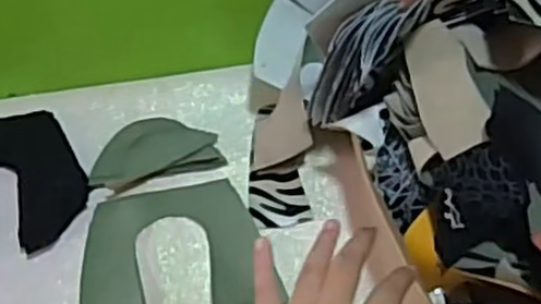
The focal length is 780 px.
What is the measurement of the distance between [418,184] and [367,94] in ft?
0.258

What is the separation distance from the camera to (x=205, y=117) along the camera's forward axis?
708mm

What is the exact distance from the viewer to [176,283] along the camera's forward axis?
627 mm

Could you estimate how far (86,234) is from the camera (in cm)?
64.6

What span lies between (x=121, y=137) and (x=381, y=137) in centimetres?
23.9

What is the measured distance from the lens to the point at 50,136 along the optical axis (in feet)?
2.212

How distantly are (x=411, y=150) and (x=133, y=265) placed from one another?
24.4 cm

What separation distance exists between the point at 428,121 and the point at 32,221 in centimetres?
33.4

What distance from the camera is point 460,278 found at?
0.536 meters

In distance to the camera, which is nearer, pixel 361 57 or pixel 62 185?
pixel 361 57

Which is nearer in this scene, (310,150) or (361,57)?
(361,57)

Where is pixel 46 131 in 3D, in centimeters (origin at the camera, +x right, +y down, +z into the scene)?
(-19.6, -1.8, 67.7)

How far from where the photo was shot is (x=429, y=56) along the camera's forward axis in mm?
542

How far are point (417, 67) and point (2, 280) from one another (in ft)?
1.204

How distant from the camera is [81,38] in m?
0.672

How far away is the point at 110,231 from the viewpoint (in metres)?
0.648

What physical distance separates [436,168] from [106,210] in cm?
28.4

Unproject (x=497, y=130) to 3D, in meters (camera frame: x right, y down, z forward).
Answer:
(0.146, -0.014, 0.507)

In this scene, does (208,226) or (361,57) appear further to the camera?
(208,226)

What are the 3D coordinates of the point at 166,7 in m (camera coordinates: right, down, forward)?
(-0.089, -0.124, 0.660)

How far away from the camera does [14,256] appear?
635mm
